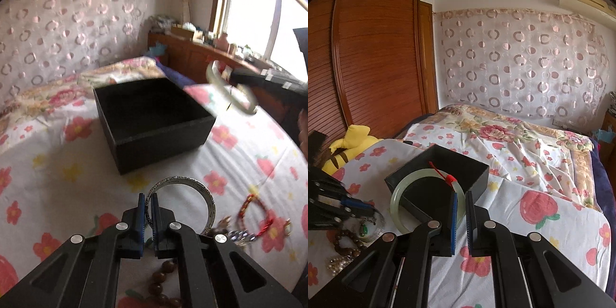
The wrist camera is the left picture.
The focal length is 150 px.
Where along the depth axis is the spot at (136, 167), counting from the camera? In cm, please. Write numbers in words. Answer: Seventeen centimetres
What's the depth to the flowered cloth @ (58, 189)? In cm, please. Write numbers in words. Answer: Fifteen centimetres
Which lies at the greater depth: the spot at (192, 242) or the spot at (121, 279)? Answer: The spot at (121, 279)
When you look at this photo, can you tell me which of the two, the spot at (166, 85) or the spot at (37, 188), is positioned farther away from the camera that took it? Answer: The spot at (166, 85)
